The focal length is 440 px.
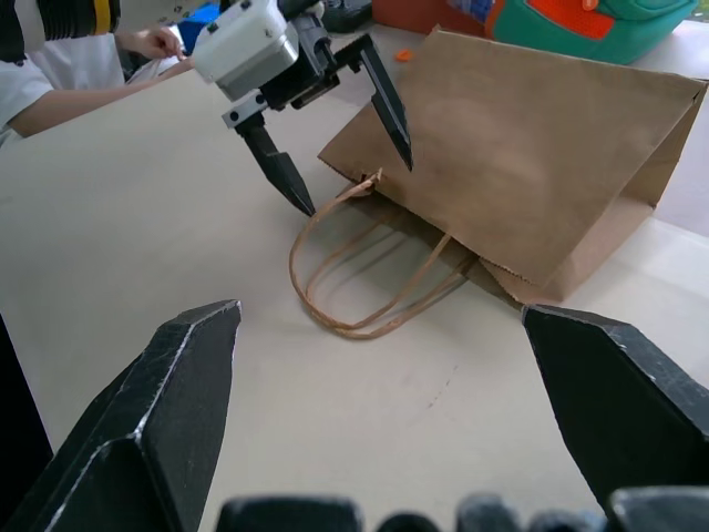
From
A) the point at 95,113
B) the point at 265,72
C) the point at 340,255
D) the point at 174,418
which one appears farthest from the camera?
the point at 95,113

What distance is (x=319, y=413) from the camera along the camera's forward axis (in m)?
0.237

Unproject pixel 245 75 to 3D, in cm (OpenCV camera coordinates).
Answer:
(-5.2, -9.4, 21.6)

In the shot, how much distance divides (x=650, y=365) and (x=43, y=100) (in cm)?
86.9

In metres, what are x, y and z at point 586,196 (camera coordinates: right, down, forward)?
(0.129, -0.038, 0.238)

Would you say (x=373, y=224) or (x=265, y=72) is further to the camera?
(x=373, y=224)

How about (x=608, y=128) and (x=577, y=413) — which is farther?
(x=608, y=128)

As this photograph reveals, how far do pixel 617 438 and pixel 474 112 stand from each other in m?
0.269

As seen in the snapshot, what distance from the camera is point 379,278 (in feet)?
0.971

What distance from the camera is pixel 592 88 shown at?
26.1 cm

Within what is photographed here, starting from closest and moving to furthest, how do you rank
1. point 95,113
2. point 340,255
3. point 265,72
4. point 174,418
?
1. point 174,418
2. point 265,72
3. point 340,255
4. point 95,113

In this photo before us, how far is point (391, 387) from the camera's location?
0.241 m

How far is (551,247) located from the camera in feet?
0.783

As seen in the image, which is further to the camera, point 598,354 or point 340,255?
point 340,255

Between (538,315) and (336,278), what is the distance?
8.39 inches

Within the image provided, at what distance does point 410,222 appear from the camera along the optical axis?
0.329 metres

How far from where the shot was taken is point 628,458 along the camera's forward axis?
0.068 m

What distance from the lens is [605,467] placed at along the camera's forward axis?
7.3 centimetres

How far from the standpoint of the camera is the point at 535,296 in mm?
258

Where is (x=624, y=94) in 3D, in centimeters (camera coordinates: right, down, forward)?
(15.7, -9.9, 24.9)

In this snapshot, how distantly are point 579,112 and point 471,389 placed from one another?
6.92 inches

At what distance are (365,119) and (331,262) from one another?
11.7 centimetres

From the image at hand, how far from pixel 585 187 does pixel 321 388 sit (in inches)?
7.24
